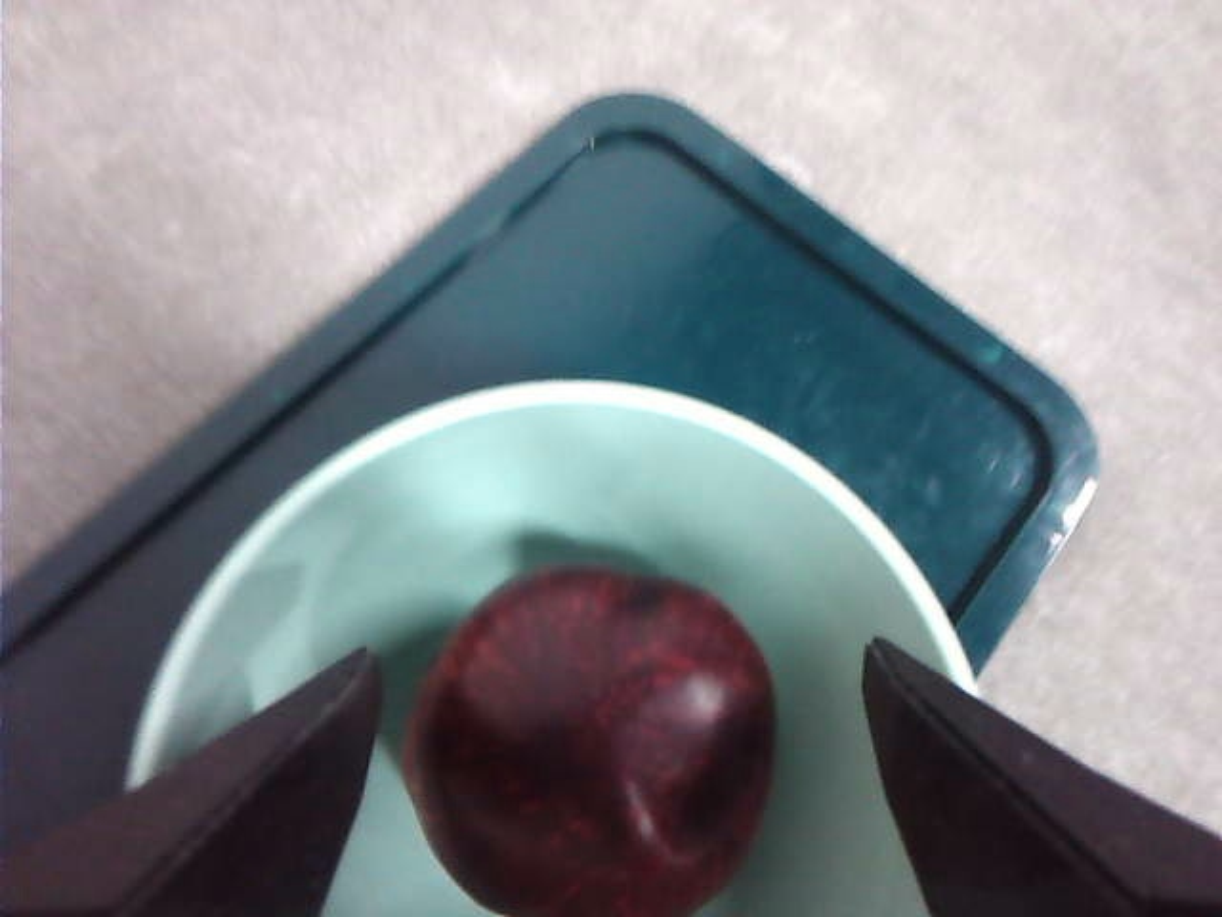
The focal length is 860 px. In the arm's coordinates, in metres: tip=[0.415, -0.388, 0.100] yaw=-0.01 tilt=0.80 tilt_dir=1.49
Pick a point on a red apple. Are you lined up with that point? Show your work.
Red apple: at (587, 755)
Spot straight below the gripper: (628, 681)
Offset right in the image ≈ -0.006 m
Offset up in the image ≈ -0.010 m
Image right, in the arm's axes = (cos(yaw), sin(yaw)) = (cos(-0.01), sin(-0.01)) = (1.000, -0.010)
Image up, in the arm's axes = (-sin(yaw), cos(yaw)) = (0.010, 1.000)
Move = offset right × image right + offset up × image up = -0.006 × (1.000, -0.010) + (-0.010) × (0.010, 1.000) = (-0.006, -0.010) m
Target = tip + move = (0.415, -0.388) + (-0.006, -0.010) = (0.409, -0.398) m
Distance to move = √((-0.006)² + (-0.010)²) = 0.012 m
Lined up (within 0.02 m)? 0.012 < 0.02, so yes
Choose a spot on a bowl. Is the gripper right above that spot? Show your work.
Bowl: at (503, 482)
Spot straight below the gripper: (628, 681)
Offset right in the image ≈ -0.022 m
Offset up in the image ≈ 0.041 m
Image right, in the arm's axes = (cos(yaw), sin(yaw)) = (cos(-0.01), sin(-0.01)) = (1.000, -0.010)
Image up, in the arm's axes = (-sin(yaw), cos(yaw)) = (0.010, 1.000)
Move = offset right × image right + offset up × image up = -0.022 × (1.000, -0.010) + 0.041 × (0.010, 1.000) = (-0.022, 0.041) m
Target = tip + move = (0.415, -0.388) + (-0.022, 0.041) = (0.393, -0.347) m
Distance to move = √((-0.022)² + 0.041²) = 0.047 m
Lined up (within 0.02 m)? 0.047 ≥ 0.02, so no
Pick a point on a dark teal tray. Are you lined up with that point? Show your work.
Dark teal tray: at (638, 249)
Spot straight below the gripper: (628, 681)
Offset right in the image ≈ 0.007 m
Offset up in the image ≈ 0.118 m
Image right, in the arm's axes = (cos(yaw), sin(yaw)) = (cos(-0.01), sin(-0.01)) = (1.000, -0.010)
Image up, in the arm's axes = (-sin(yaw), cos(yaw)) = (0.010, 1.000)
Move = offset right × image right + offset up × image up = 0.007 × (1.000, -0.010) + 0.118 × (0.010, 1.000) = (0.008, 0.118) m
Target = tip + move = (0.415, -0.388) + (0.008, 0.118) = (0.423, -0.270) m
Distance to move = √(0.008² + 0.118²) = 0.118 m
Lined up (within 0.02 m)? 0.118 ≥ 0.02, so no
